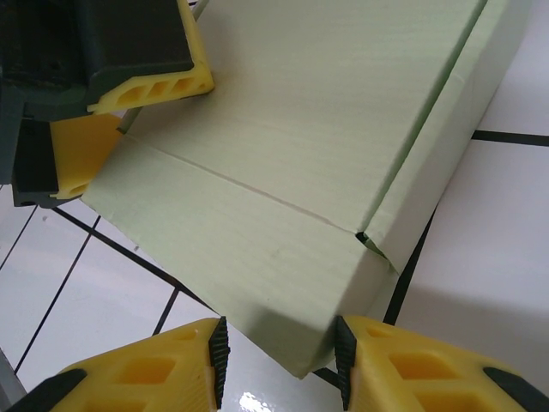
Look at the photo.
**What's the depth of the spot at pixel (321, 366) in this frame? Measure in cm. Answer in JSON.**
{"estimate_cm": 8.9}

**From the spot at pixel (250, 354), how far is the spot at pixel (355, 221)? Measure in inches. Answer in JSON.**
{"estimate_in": 2.9}

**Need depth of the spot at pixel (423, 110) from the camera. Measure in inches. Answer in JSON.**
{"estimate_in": 3.7}

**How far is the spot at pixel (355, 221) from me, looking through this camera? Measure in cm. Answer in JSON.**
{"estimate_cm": 9.2}

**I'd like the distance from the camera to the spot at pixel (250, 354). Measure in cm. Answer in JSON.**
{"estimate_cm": 13.2}

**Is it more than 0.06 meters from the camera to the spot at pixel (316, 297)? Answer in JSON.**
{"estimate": true}

